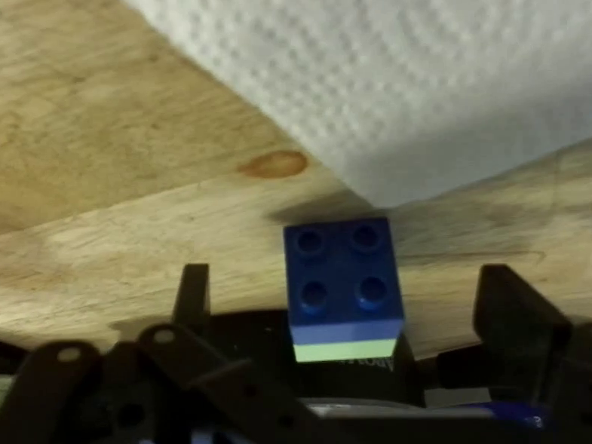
Depth estimate for the paper towel at pixel (x=435, y=62), please.
0.100 m
Depth estimate for the spot at (x=293, y=256), please.
0.164 m
Depth estimate for the spot at (x=50, y=130), please.
0.117 m
Depth estimate for the spot at (x=114, y=261), please.
0.182 m
Depth estimate for the spot at (x=260, y=429), please.
0.083 m
